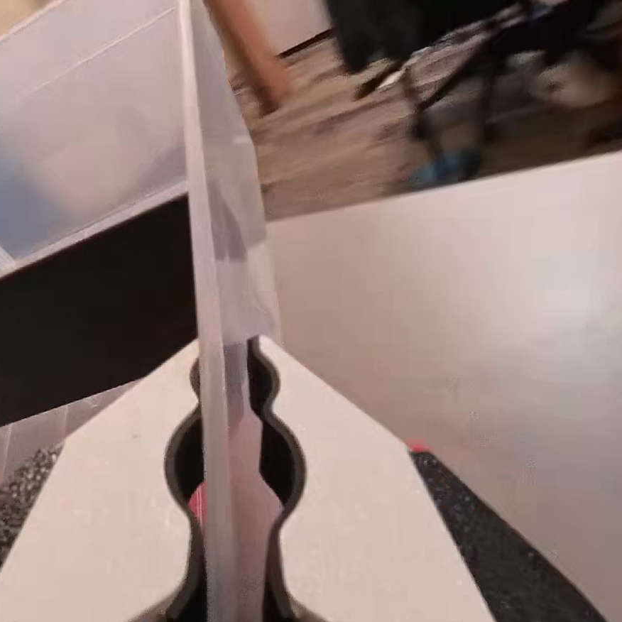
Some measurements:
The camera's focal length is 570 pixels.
How far is pixel 341,122 away from pixel 34,307 in inches?
Answer: 121.0
How far is pixel 89,588 away from pixel 615,6 in inches?
Answer: 95.5
How far is pixel 365,101 away from pixel 380,227 in inches?
Answer: 102.5
Check: pixel 341,122 nearer than 60 in to camera?
Answer: nope
How far does the camera sit from pixel 390,403 in inches?
Answer: 18.9
